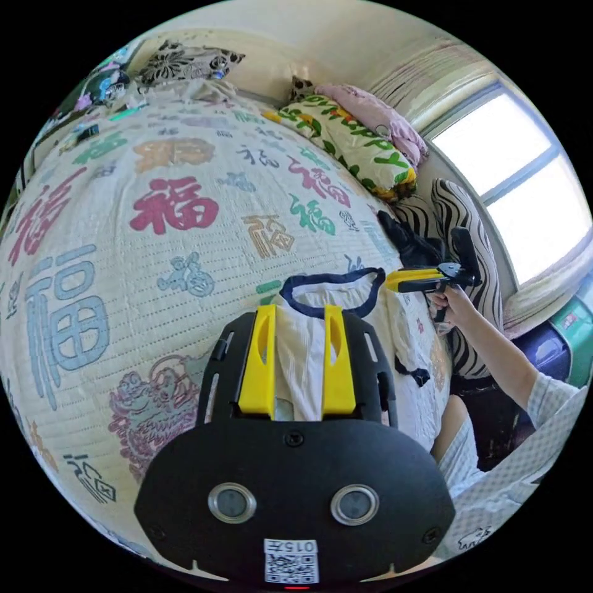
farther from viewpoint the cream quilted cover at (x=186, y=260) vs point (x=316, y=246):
point (x=316, y=246)
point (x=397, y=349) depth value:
37.3 cm
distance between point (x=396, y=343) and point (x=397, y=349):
1.6 cm
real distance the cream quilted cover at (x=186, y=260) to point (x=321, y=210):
35.8 cm
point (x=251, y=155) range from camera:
38.6 cm
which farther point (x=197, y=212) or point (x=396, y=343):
point (x=396, y=343)
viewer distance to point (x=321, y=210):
42.3 cm
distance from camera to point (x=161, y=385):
14.0 cm
